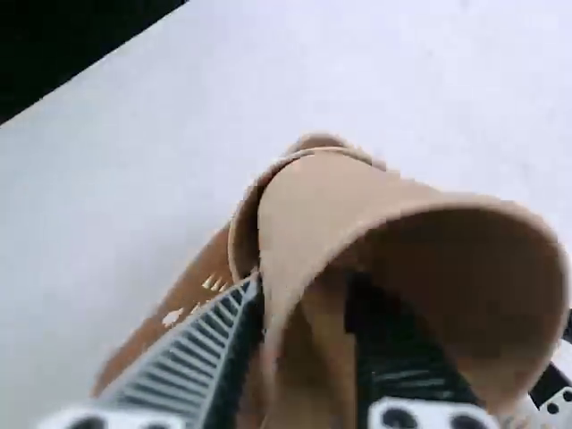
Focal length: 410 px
What is the depth value of pixel [395, 158]? Use centimetres.
Answer:
About 31.9 centimetres.
What distance separates pixel [110, 100] from the camera? Use centimetres.
Answer:
About 34.3 centimetres.
Estimate depth: pixel [395, 164]. Use centimetres.
Answer:
About 31.9 centimetres.
